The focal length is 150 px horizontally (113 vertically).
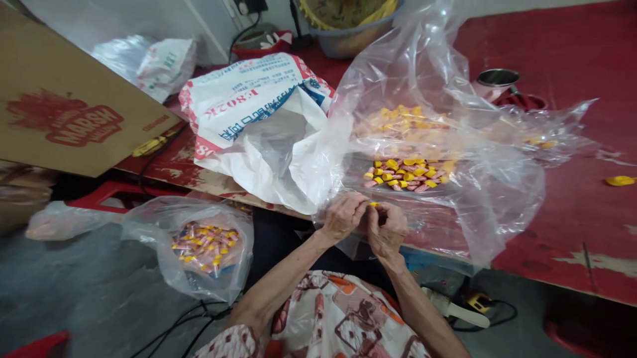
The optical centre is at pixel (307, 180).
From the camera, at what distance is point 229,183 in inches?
19.76

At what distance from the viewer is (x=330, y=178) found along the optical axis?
0.398 m

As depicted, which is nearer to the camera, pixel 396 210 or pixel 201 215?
pixel 396 210

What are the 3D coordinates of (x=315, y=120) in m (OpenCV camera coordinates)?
(0.019, -0.197, 0.382)

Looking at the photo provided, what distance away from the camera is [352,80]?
0.344 m

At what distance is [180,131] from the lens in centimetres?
68.3

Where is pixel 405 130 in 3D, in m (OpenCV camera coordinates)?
(0.267, -0.181, 0.422)

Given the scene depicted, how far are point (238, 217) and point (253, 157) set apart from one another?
0.781 ft

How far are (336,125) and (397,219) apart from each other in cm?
32.9

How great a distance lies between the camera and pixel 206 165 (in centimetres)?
41.9

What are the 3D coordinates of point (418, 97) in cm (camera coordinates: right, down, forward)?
(21.8, -21.7, 30.5)

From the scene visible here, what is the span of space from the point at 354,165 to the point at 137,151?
0.863 m

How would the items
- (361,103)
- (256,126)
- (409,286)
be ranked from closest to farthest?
(409,286)
(361,103)
(256,126)

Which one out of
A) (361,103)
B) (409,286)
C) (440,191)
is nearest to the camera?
(409,286)

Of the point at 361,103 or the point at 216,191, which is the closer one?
the point at 361,103

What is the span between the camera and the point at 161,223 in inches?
18.90

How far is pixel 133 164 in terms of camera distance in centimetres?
65.0

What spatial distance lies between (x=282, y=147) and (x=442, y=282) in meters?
1.133

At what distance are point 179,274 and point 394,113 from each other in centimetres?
82.7

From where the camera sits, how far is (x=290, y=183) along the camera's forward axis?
436 millimetres

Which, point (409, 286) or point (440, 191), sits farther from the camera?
point (440, 191)

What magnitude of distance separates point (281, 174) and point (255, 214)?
0.683 feet

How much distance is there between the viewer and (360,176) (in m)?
0.417
